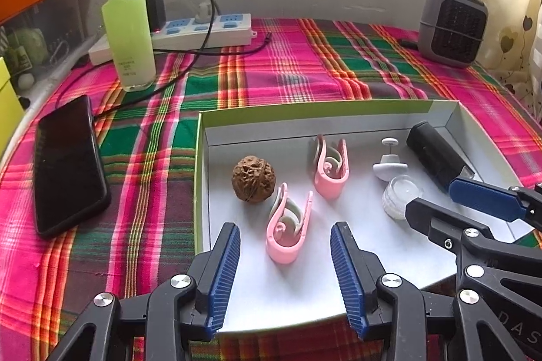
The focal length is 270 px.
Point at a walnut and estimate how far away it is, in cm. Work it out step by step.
Pixel: (254, 174)
Edge pixels: (245, 201), (261, 158)
Size in the image = √((261 - 245)² + (201 - 158)²) = 46 px
Physical size ≈ 2.8 cm
Depth = focal length × physical size / size in the image = 270 × 2.8 / 46 = 16.4 cm
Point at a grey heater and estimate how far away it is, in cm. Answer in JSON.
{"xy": [454, 18], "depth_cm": 30.3}
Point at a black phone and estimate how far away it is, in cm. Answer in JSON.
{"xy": [71, 187], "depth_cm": 16.1}
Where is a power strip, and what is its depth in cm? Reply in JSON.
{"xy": [230, 29], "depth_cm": 32.4}
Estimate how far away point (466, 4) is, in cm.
28.3
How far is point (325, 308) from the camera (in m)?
0.132
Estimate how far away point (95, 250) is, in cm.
14.1
